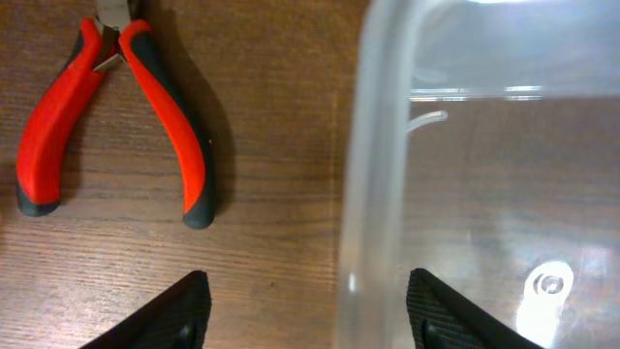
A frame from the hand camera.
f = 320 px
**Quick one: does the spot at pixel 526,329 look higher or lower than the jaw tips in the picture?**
lower

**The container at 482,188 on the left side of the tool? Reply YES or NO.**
NO

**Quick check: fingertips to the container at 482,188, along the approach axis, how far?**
around 4.7 cm

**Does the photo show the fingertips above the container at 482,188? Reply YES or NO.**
NO

